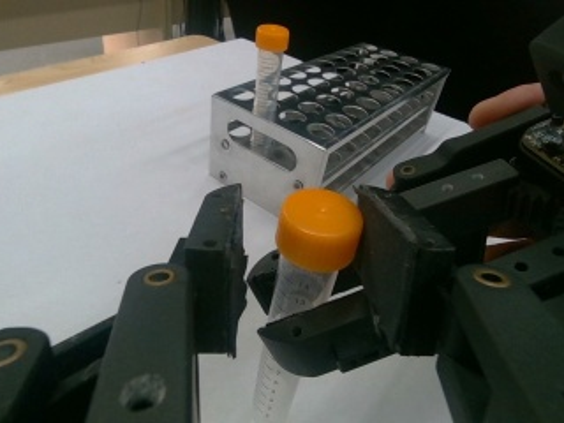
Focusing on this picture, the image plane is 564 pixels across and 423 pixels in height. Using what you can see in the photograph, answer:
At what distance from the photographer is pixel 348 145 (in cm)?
27.2

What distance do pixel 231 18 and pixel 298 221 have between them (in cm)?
160.5

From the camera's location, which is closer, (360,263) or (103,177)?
(360,263)

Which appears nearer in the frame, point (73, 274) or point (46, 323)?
point (46, 323)

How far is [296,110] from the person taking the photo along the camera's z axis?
0.277m

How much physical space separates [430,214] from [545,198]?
32 millimetres

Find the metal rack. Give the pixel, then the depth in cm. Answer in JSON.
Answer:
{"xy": [328, 124], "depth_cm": 26.8}

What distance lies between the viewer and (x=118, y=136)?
13.95 inches

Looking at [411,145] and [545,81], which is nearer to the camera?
[545,81]

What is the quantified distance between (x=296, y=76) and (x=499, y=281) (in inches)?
11.55

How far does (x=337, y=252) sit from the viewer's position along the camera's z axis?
3.68 inches

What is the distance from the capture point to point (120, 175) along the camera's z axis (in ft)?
1.020

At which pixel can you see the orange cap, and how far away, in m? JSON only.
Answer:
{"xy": [319, 230], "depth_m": 0.092}

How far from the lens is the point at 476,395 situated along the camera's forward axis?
0.214 ft

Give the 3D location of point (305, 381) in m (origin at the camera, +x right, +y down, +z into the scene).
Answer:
(0.012, 0.090, 0.203)

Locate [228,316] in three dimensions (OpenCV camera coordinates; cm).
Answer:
(-1.2, 2.2, 8.1)

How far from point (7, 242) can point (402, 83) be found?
1.109 feet

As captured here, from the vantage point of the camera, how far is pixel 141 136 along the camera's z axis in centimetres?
36.0

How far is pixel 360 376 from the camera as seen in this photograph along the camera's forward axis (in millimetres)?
211
